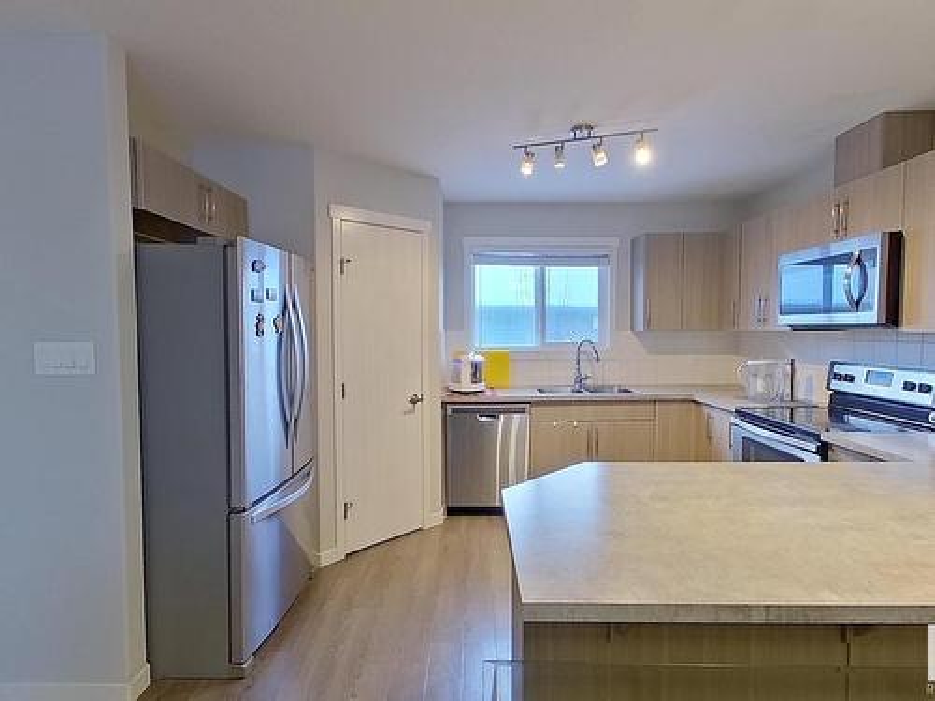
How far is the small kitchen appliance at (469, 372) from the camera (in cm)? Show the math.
Opposite edges: (466, 351), (466, 393)
True size ≈ 30.6 cm
Size in pixels = 393 − 351 = 42 px
Focal length ≈ 630 px
Distance from the camera = focal length × true size / size in pixels = 630 × 30.6 / 42 = 459.0 cm
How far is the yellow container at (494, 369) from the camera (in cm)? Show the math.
Opposite edges: (496, 349), (496, 389)
True size ≈ 30.8 cm
Size in pixels = 389 − 349 = 40 px
Distance from the camera = focal length × true size / size in pixels = 630 × 30.8 / 40 = 485.1 cm
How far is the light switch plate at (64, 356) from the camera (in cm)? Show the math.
Opposite edges: (32, 358), (96, 358)
True size ≈ 22.0 cm
Size in pixels = 96 − 32 = 64 px
Distance from the camera = focal length × true size / size in pixels = 630 × 22.0 / 64 = 216.6 cm
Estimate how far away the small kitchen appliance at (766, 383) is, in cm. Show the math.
Opposite edges: (739, 378), (794, 378)
True size ≈ 37.1 cm
Size in pixels = 794 − 739 = 55 px
Distance from the camera = focal length × true size / size in pixels = 630 × 37.1 / 55 = 425.0 cm
